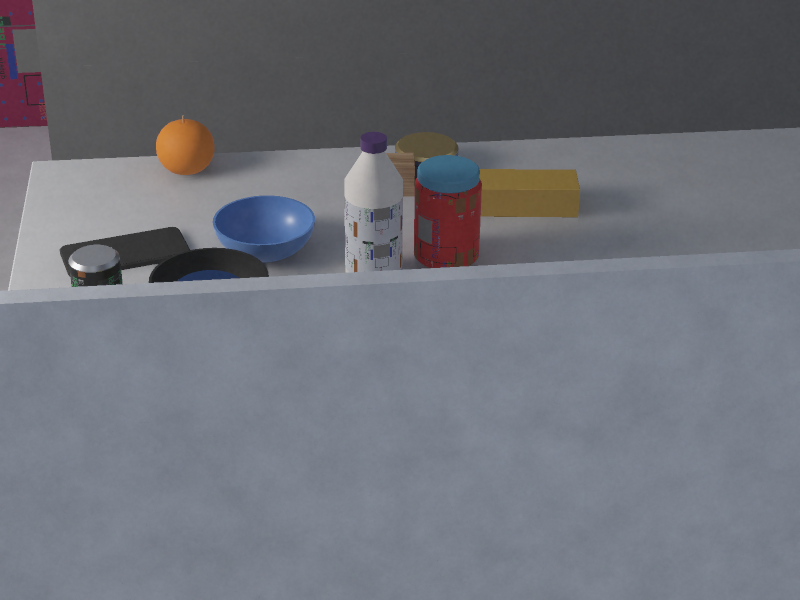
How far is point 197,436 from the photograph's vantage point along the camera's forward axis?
130.5 cm

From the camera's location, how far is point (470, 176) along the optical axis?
179.3 cm

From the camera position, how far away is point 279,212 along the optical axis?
191.6 cm

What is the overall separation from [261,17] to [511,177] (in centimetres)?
56.1

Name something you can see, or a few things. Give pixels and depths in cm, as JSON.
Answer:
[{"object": "block", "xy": [529, 193], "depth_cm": 194.3}, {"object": "bottle", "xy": [373, 209], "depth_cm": 175.2}]

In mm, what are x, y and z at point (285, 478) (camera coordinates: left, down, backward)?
(100, 155, -1340)

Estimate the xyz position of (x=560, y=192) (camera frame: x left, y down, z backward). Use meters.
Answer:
(-0.203, -0.136, -1.943)

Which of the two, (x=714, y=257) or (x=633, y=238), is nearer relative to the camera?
(x=714, y=257)

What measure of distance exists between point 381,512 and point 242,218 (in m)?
0.635

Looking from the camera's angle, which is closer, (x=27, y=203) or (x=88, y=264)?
(x=88, y=264)

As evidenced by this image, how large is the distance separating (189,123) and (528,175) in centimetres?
45.0

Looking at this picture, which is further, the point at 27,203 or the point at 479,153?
the point at 479,153

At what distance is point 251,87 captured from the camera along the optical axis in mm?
2372

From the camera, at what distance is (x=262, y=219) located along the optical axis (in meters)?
1.917

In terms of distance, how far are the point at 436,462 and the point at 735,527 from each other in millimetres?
300

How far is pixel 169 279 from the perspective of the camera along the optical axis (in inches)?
69.83

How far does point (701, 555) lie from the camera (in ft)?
4.744

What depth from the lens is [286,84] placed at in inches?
93.53
